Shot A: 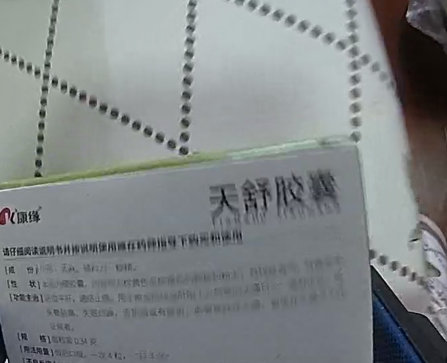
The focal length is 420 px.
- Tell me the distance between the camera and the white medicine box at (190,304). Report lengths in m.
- 0.081 m
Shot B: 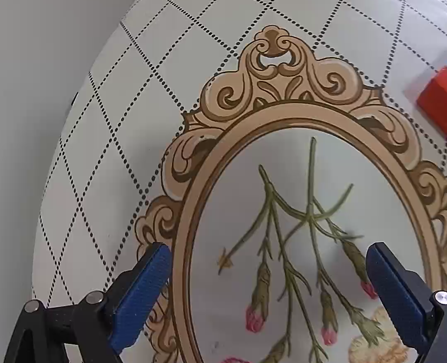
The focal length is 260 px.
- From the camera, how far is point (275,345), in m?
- 0.121 m
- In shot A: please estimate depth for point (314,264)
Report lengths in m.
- 0.079 m
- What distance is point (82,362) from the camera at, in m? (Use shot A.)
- 0.083 m
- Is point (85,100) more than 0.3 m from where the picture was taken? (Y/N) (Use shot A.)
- N
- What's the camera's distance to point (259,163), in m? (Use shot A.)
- 0.080 m
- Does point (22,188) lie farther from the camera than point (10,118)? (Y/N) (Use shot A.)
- N
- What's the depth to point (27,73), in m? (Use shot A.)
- 0.147 m
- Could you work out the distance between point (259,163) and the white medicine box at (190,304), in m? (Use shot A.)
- 0.031 m
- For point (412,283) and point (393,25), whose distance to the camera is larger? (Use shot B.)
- point (393,25)
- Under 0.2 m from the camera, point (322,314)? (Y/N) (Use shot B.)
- Y
